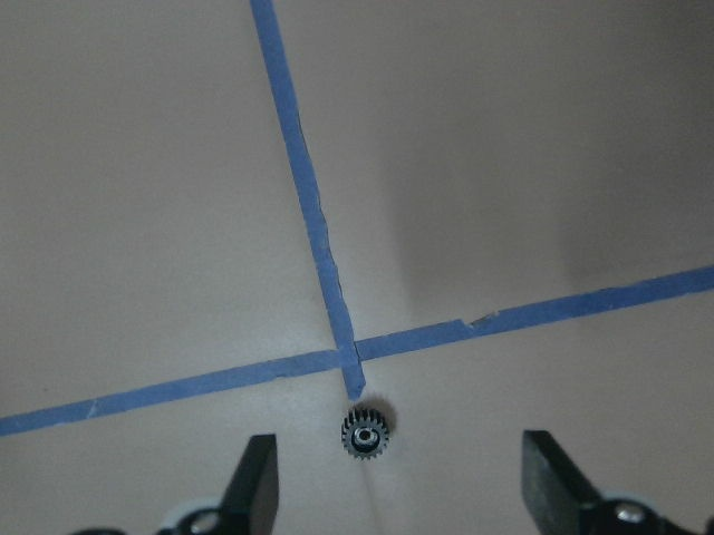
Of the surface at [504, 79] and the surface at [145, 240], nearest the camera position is the surface at [504, 79].
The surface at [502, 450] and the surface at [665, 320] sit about 9 cm from each other.
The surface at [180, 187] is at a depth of 24 cm.
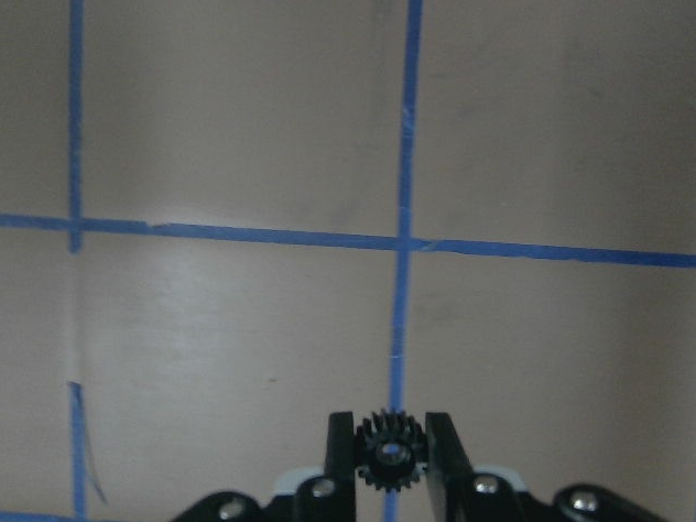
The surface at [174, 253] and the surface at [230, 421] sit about 14 cm from each other.
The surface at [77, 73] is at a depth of 37 cm.
